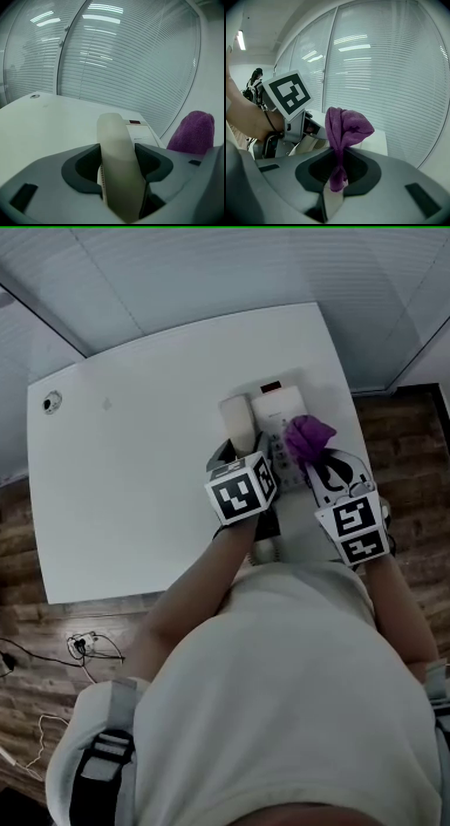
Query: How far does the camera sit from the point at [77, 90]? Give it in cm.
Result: Roughly 41.3 centimeters.
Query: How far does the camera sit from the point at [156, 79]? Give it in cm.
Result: Roughly 38.2 centimeters.
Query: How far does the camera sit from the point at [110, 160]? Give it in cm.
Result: Roughly 7.4 centimeters.
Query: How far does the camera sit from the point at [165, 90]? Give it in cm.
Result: Roughly 41.5 centimeters.
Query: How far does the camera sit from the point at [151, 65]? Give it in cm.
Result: Roughly 33.7 centimeters.
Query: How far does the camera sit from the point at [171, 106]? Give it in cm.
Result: Roughly 48.8 centimeters.
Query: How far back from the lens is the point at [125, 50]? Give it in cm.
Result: Roughly 30.1 centimeters.
